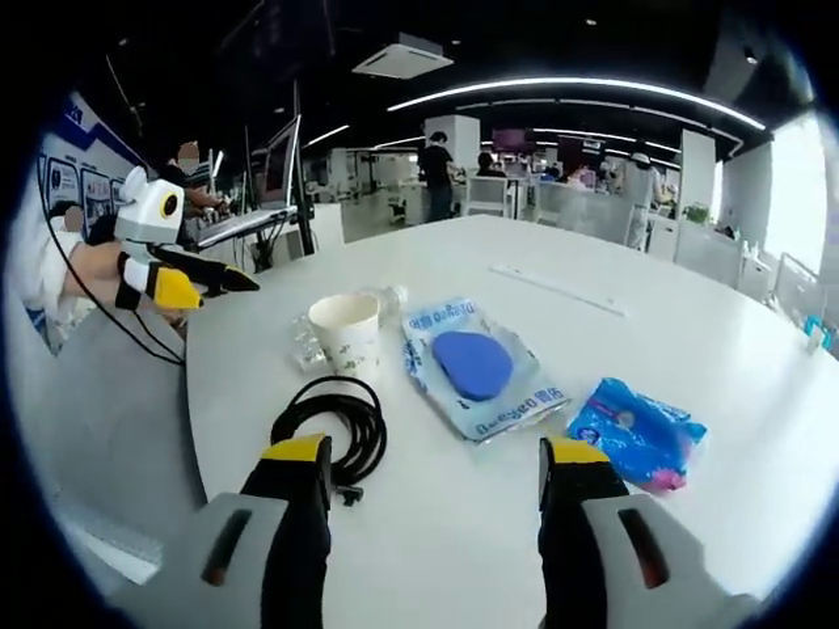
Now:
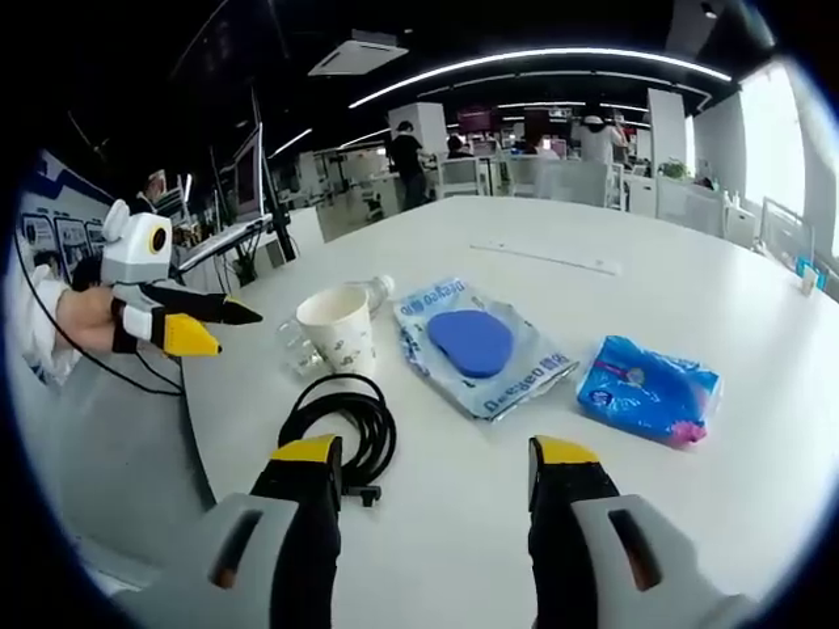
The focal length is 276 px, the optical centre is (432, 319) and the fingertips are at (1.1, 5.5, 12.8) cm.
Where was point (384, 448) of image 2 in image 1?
[373, 452]
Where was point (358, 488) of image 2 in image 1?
[342, 487]
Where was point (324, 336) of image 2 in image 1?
[331, 338]
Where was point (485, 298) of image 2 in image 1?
[493, 323]
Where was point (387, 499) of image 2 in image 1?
[371, 502]
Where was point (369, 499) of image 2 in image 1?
[350, 499]
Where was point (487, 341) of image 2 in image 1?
[487, 365]
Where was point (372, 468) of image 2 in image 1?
[359, 470]
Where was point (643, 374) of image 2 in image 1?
[633, 417]
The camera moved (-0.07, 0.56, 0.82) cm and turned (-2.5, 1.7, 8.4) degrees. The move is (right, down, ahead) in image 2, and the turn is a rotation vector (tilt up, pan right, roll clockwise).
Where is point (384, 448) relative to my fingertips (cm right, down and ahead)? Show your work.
Same point in image 1: (373, 452)
Lens distortion: small
With the camera's turn undone = (373, 452) rotated by (2.5, -1.7, -8.4) degrees = (385, 446)
Disparity in y = 446 - 448 = -2 px, too small to triangulate
Depth ~ 19.6 cm
Right of the camera ~ -3.7 cm
Down from the camera ~ 10.0 cm
From the fingertips = (right, down, depth) - fingertips = (-3.7, 10.0, 19.6) - (1.1, 5.5, 12.8) = (-4.8, 4.5, 6.8) cm
Would closing now pinch that exact spot? no
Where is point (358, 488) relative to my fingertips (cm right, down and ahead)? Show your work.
Same point in image 1: (342, 487)
Lens distortion: too large to triangulate
Depth ~ 15.8 cm
Right of the camera ~ -5.0 cm
Down from the camera ~ 11.5 cm
From the fingertips = (right, down, depth) - fingertips = (-5.0, 11.5, 15.8) - (1.1, 5.5, 12.8) = (-6.1, 6.0, 3.0) cm
Would closing now pinch that exact spot? no
